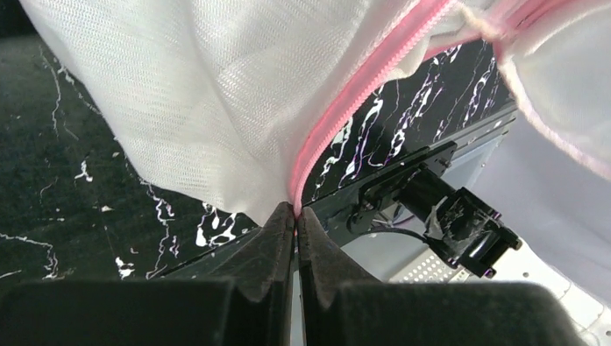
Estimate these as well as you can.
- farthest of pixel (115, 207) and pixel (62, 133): Pixel (115, 207).
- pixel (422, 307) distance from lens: 3 centimetres.
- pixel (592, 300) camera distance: 47 centimetres.
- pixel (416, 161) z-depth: 52 centimetres.
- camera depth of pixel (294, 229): 11 centimetres.
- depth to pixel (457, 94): 48 centimetres.
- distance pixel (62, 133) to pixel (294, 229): 16 centimetres.
